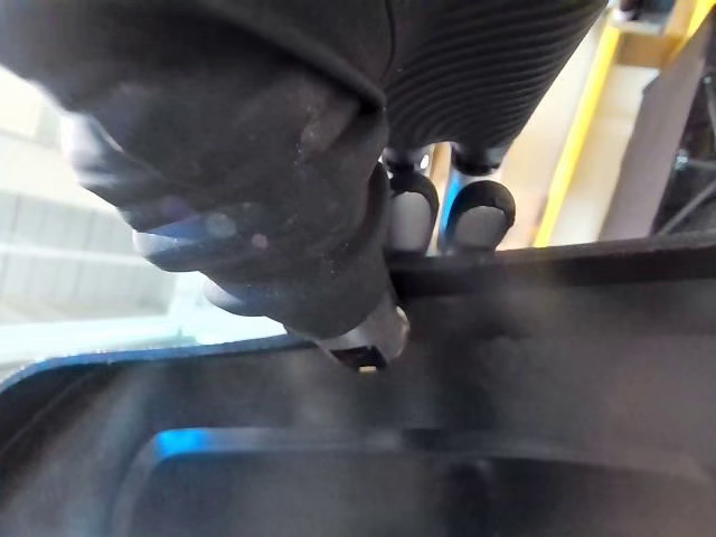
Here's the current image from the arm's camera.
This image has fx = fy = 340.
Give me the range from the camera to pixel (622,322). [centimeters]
Around 11.0 centimeters.

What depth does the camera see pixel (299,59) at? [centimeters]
Around 3.9 centimeters.

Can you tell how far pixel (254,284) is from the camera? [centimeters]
Around 6.0 centimeters.

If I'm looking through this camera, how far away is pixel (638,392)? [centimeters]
Around 10.7 centimeters.

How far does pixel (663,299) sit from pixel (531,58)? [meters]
Around 0.094 meters.

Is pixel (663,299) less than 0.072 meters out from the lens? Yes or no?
No.

